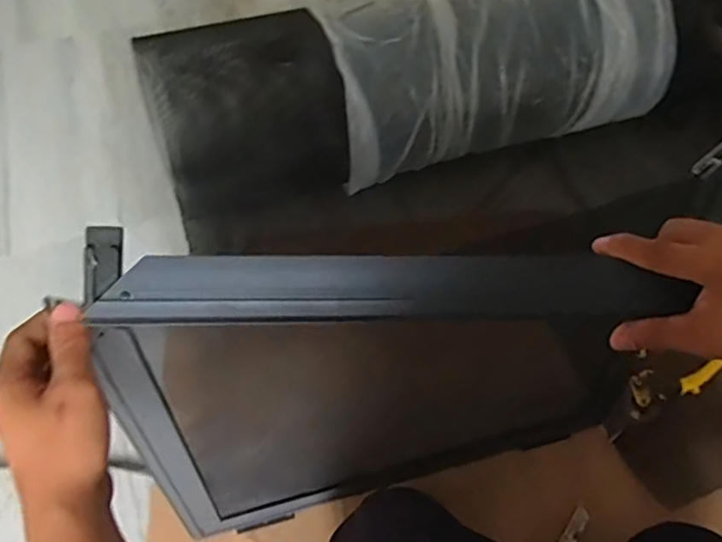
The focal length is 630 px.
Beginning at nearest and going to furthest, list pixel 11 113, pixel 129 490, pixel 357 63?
pixel 129 490
pixel 357 63
pixel 11 113

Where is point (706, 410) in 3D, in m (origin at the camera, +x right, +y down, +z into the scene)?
(0.499, 0.200, 0.899)

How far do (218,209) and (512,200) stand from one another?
53.8cm

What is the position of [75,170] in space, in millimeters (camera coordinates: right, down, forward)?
(-544, -193, 1203)

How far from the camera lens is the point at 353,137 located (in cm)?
102.5

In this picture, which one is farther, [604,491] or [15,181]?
[15,181]

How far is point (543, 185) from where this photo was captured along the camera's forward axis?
1148 millimetres

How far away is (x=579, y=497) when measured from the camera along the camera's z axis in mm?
862

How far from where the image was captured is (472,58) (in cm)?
102.4

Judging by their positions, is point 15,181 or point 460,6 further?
point 15,181

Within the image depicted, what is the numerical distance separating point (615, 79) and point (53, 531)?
1.068 meters

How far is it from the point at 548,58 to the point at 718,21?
0.841 metres

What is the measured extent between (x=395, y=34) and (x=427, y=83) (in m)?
0.096

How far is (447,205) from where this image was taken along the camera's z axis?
1.159 m

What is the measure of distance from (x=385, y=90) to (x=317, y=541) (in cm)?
66.8

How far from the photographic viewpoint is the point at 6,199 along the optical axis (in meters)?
1.162

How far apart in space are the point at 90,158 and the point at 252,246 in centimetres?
37.7

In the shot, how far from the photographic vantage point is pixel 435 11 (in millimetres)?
1037

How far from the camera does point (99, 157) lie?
121.7cm

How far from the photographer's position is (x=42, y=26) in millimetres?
1463

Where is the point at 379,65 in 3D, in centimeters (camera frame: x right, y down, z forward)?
(2.9, -33.1, 99.4)

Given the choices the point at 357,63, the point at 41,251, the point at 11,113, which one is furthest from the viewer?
the point at 11,113

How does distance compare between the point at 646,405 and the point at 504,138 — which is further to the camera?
the point at 504,138
